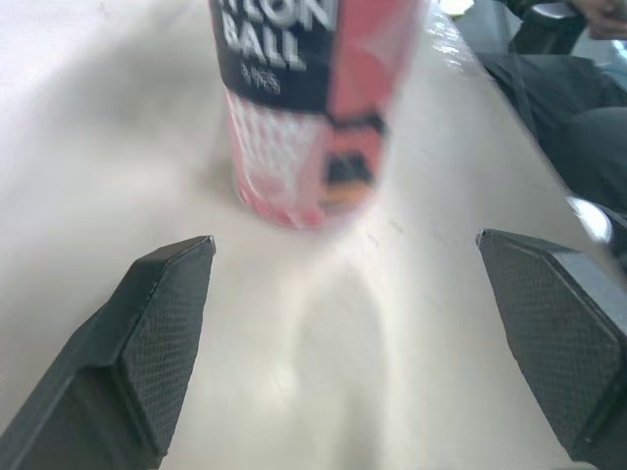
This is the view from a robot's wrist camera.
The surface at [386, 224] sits 6.2 in from the camera.
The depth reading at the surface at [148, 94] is 7.9 in.
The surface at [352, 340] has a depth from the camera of 4.9 in.
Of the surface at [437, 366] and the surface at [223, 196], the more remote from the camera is the surface at [223, 196].
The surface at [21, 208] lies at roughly 5.8 in from the camera.
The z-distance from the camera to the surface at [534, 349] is 3.0 in.
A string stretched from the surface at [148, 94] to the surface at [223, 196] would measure 3.4 in.
